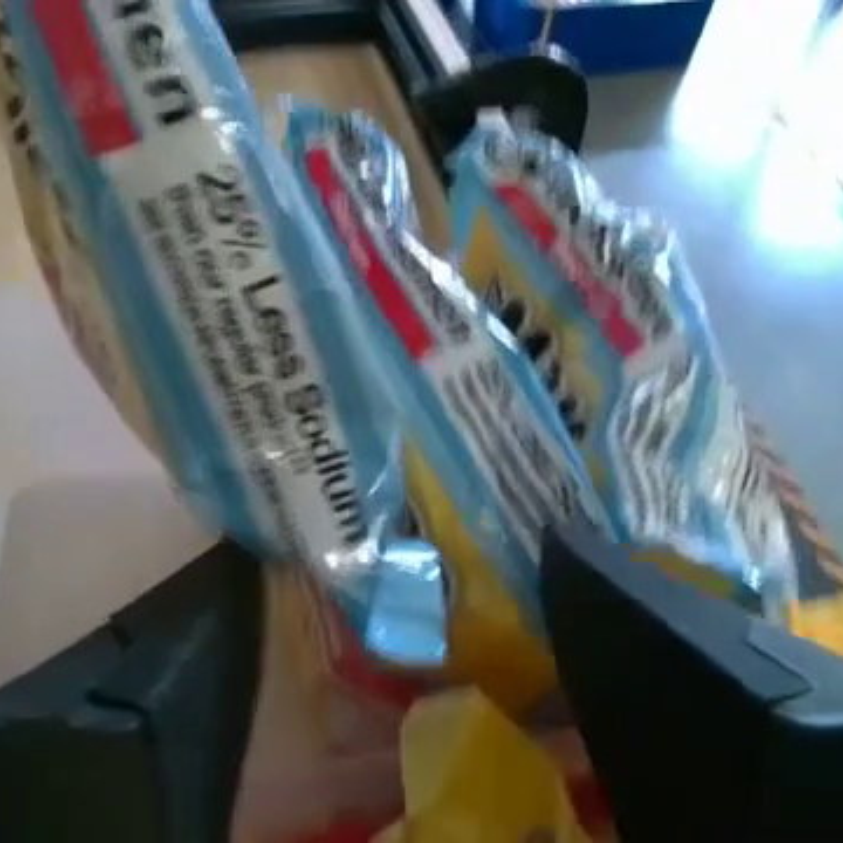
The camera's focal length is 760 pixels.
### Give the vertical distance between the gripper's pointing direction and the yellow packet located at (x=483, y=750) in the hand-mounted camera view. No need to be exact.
2 cm down

